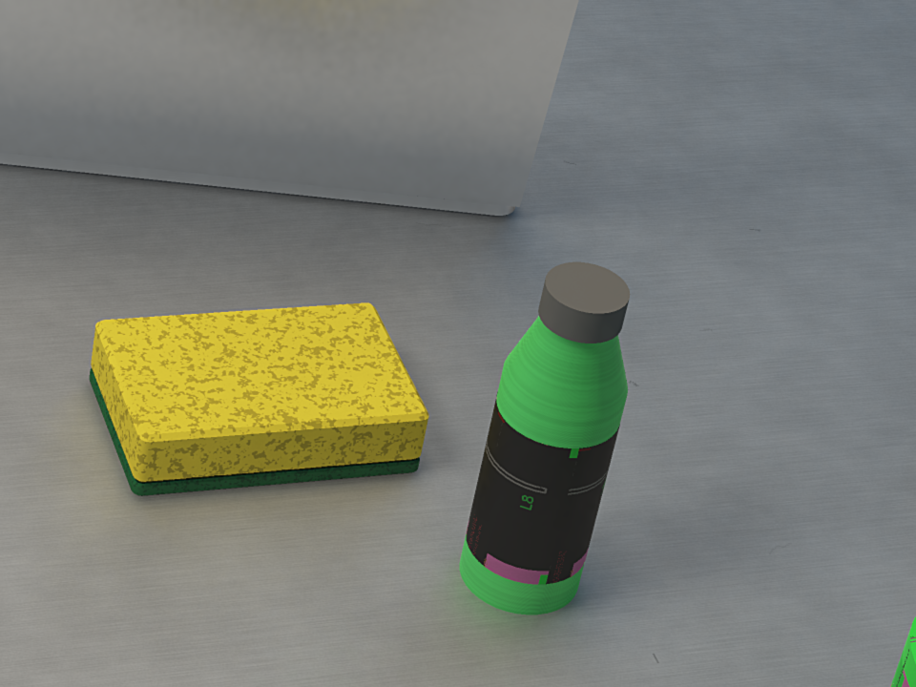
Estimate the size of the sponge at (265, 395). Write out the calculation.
Actual span ≈ 12.0 cm
Edge pixels: (100, 409), (413, 383)
Span in the image = √((413 − 100)² + (409 − 383)²) = 314 px
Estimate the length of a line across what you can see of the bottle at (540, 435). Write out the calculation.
Actual span ≈ 4.4 cm
Edge pixels: (491, 424), (611, 452)
Span in the image = √((611 − 491)² + (452 − 424)²) = 123 px
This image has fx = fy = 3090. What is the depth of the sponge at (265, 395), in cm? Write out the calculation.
Distance = focal length × actual span / span in the image = 3090 × 12.0 / 314 = 118.1 cm
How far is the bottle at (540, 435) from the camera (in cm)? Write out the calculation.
Distance = focal length × actual span / span in the image = 3090 × 4.4 / 123 = 110.5 cm
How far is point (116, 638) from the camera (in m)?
1.083
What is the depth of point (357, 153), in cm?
130.3
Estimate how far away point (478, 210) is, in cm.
133.1
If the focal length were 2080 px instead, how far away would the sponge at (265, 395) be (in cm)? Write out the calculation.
Distance = focal length × actual span / span in the image = 2080 × 12.0 / 314 = 79.5 cm
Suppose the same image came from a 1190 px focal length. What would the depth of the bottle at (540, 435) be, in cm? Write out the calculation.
Distance = focal length × actual span / span in the image = 1190 × 4.4 / 123 = 42.6 cm
